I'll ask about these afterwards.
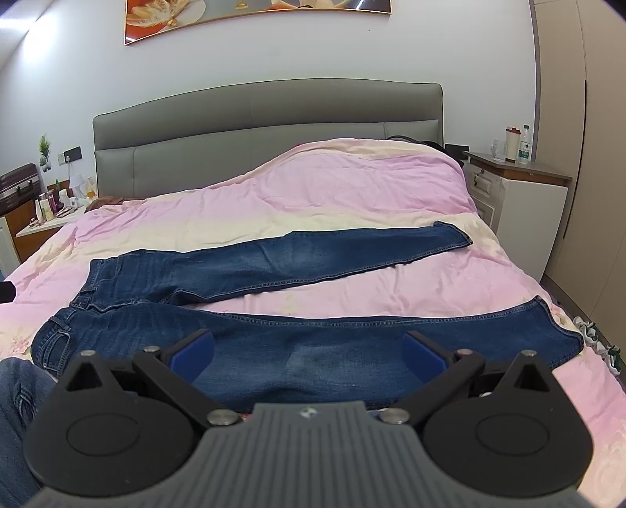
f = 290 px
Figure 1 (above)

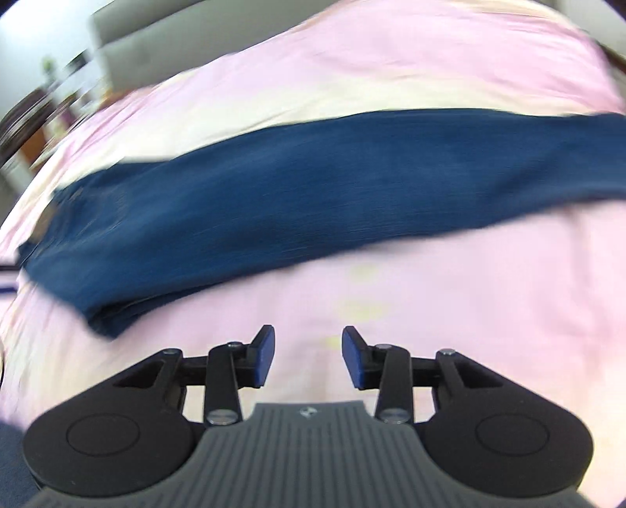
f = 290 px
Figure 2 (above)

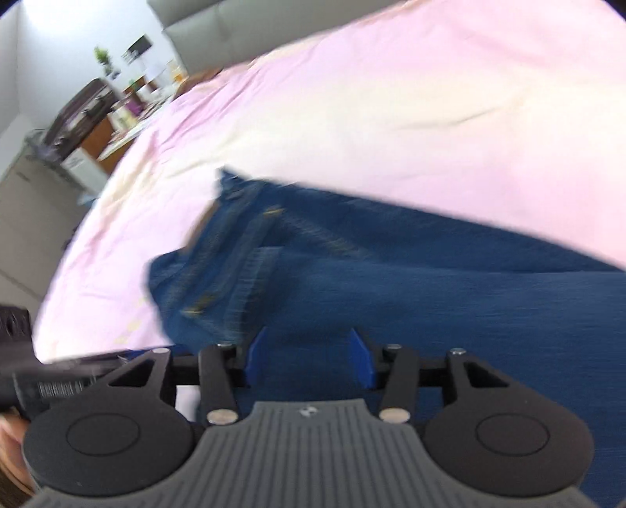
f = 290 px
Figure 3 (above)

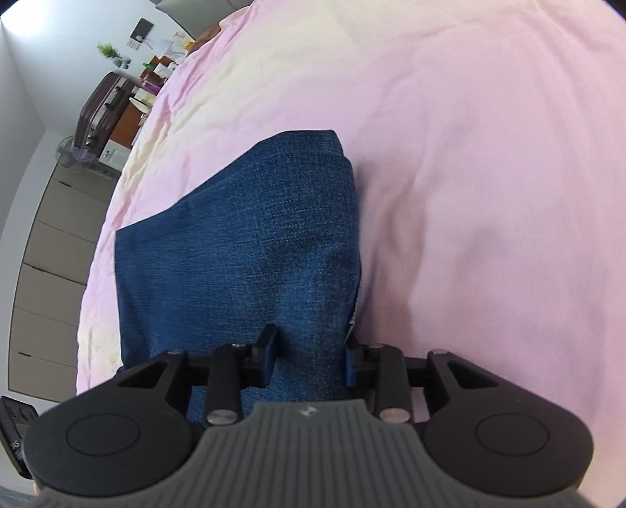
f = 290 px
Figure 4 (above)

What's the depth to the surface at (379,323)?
0.13 metres

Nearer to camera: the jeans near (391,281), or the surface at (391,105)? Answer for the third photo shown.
the jeans near (391,281)

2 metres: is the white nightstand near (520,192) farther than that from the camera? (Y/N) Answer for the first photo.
N

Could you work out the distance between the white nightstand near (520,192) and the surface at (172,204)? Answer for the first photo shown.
1.58 metres

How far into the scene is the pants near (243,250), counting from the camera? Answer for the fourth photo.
0.14 metres

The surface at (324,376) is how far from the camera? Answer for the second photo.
0.19 metres

